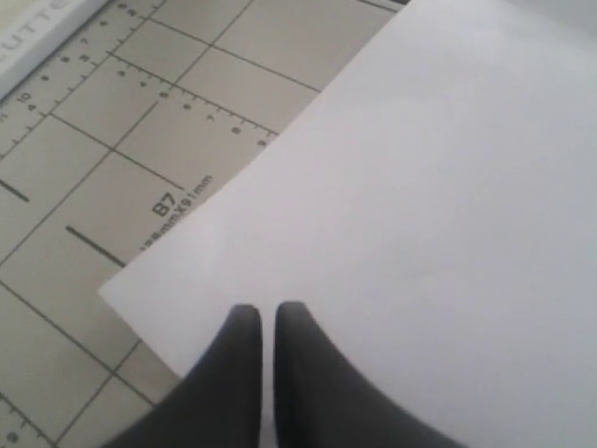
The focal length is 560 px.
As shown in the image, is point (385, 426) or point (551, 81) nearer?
point (385, 426)

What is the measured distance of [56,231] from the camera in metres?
0.16

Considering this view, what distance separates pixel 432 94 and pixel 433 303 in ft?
0.22

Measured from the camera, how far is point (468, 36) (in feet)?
0.58

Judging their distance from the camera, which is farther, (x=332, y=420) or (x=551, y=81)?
(x=551, y=81)

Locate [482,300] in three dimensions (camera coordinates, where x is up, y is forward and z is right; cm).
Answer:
(-1.8, 13.5, 4.3)

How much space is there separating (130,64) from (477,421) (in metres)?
0.15

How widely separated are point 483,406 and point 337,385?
54 millimetres

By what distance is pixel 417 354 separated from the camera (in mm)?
130

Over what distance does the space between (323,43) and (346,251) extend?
3.07 inches

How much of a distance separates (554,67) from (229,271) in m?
0.11

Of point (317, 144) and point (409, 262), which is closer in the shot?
point (409, 262)

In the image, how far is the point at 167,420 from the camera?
7.0cm

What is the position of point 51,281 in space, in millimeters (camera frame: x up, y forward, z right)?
(-16, 152, -68)

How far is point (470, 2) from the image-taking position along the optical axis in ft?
0.60

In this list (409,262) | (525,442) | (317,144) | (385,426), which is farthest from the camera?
(317,144)

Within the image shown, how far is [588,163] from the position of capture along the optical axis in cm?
15.2

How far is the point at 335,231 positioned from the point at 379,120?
39 mm

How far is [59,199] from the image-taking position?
0.17 meters

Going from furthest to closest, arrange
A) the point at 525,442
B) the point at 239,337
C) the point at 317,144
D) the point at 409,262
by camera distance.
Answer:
the point at 317,144, the point at 409,262, the point at 525,442, the point at 239,337

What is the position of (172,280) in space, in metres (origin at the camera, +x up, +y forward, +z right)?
(-0.015, 0.147, -0.034)

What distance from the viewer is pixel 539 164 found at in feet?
0.50

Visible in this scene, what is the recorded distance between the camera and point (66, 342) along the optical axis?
142 millimetres
